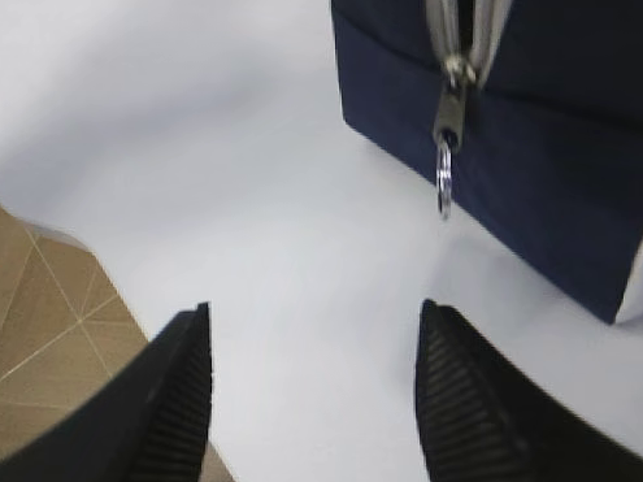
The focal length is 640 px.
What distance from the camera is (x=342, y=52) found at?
219 mm

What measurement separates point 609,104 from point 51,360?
1.188 metres

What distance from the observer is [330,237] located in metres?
0.271

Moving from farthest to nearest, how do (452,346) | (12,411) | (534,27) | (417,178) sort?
(12,411)
(417,178)
(534,27)
(452,346)

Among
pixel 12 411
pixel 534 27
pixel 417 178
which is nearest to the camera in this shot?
pixel 534 27

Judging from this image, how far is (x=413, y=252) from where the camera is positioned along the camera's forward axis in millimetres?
262

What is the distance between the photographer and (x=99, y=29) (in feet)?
1.169

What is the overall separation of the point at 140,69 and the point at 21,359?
1011 millimetres

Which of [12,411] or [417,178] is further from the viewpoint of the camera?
[12,411]

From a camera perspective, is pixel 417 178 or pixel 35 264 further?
pixel 35 264

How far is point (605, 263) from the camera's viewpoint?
0.661ft

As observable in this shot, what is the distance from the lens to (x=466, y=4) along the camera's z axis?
6.19 inches

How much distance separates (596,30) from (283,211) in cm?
16.5

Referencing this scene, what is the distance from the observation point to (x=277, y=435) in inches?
9.31

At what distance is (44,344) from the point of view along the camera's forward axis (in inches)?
46.81

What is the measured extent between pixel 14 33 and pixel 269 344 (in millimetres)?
255

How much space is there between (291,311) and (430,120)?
0.313 ft

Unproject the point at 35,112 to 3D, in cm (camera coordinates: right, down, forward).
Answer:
(-15.1, -6.8, 33.5)

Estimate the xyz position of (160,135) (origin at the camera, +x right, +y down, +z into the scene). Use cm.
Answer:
(-7.9, -5.2, 31.2)

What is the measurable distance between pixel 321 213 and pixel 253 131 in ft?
0.190

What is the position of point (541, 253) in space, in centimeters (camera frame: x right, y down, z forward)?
(7.8, 0.5, 22.8)

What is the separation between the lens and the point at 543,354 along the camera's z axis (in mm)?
234
